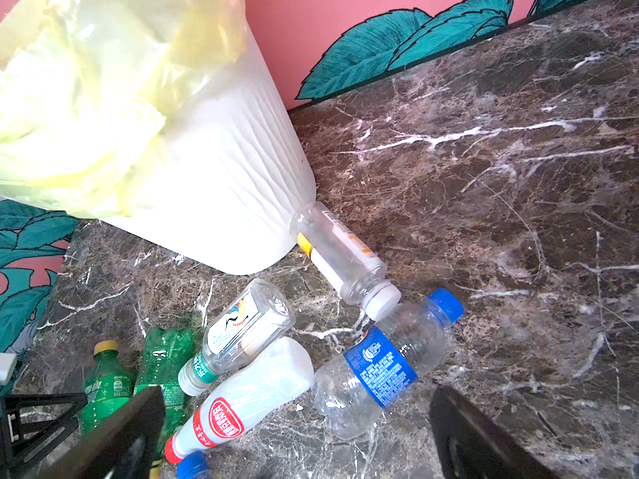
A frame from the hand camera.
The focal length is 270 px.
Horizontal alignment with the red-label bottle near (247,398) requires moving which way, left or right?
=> left
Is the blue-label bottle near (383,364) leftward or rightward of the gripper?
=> right
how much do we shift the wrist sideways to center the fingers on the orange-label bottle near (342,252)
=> right by 55 mm
